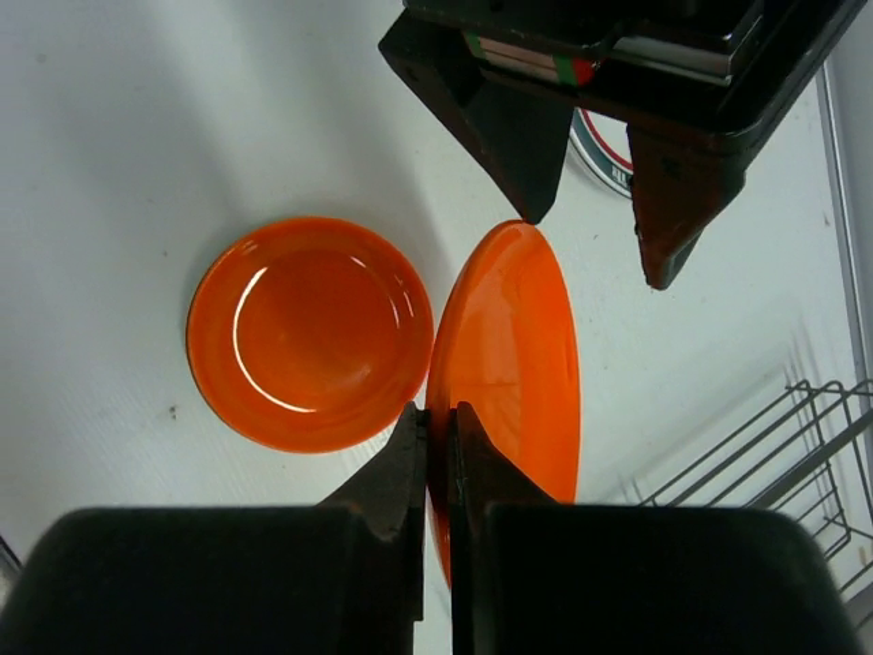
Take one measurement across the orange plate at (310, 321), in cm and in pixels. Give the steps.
Actual span ≈ 14.7 cm
Edges: (309, 217), (309, 452)
Span in pixels = 452 − 217 = 235 px
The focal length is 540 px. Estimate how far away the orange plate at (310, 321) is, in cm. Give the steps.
Distance = focal length × actual span / span in pixels = 540 × 14.7 / 235 = 33.8 cm
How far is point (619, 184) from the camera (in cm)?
38.7
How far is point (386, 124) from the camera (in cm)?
33.8
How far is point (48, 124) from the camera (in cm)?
28.2
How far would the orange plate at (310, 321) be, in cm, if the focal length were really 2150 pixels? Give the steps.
Distance = focal length × actual span / span in pixels = 2150 × 14.7 / 235 = 134.5 cm
